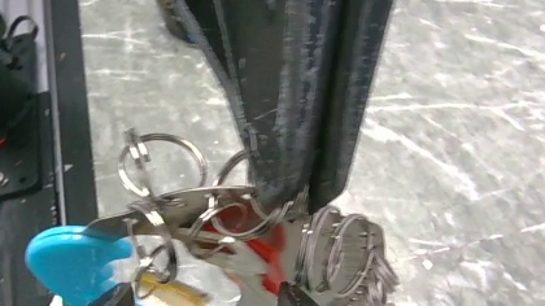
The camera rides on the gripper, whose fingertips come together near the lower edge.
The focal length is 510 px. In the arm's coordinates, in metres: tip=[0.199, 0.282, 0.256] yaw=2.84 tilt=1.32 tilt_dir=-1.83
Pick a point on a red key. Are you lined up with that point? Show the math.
Red key: at (273, 269)
Spot straight below the gripper: (204, 294)
Gap right in the image ≈ 0.021 m
Gap up in the image ≈ 0.002 m
Image right, in the arm's axes = (cos(yaw), sin(yaw)) = (cos(2.84), sin(2.84)) = (-0.955, 0.297)
Image up, in the arm's axes = (-sin(yaw), cos(yaw)) = (-0.297, -0.955)
Move = gap right * image right + gap up * image up = 0.021 * (-0.955, 0.297) + 0.002 * (-0.297, -0.955) = (-0.021, 0.004) m
New position = tip + move = (0.199, 0.282) + (-0.021, 0.004) = (0.178, 0.286) m
Length of the move = sqrt((-0.021)^2 + 0.004^2) = 0.021 m
Lined up (within 0.02 m)? 0.021 >= 0.02, so no
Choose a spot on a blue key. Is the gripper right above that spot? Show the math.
Blue key: at (70, 262)
Spot straight below the gripper: (204, 294)
Gap right in the image ≈ -0.037 m
Gap up in the image ≈ 0.008 m
Image right, in the arm's axes = (cos(yaw), sin(yaw)) = (cos(2.84), sin(2.84)) = (-0.955, 0.297)
Image up, in the arm's axes = (-sin(yaw), cos(yaw)) = (-0.297, -0.955)
Move = gap right * image right + gap up * image up = -0.037 * (-0.955, 0.297) + 0.008 * (-0.297, -0.955) = (0.033, -0.019) m
New position = tip + move = (0.199, 0.282) + (0.033, -0.019) = (0.232, 0.263) m
Length of the move = sqrt(0.033^2 + (-0.019)^2) = 0.038 m
Lined up (within 0.02 m)? 0.038 >= 0.02, so no
